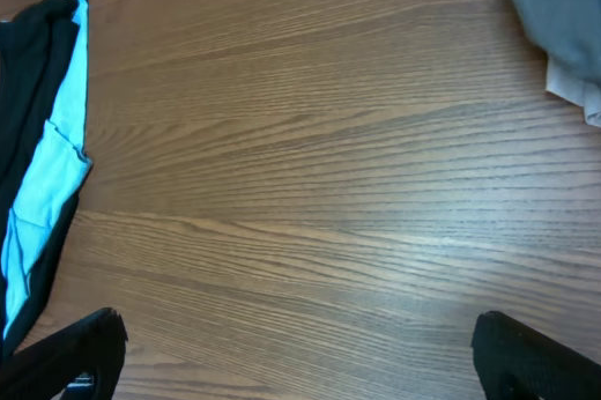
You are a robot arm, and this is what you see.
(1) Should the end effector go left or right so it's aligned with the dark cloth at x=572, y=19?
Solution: right
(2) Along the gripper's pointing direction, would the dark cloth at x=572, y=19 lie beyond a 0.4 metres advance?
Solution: No
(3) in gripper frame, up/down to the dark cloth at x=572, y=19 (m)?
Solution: 0.074 up
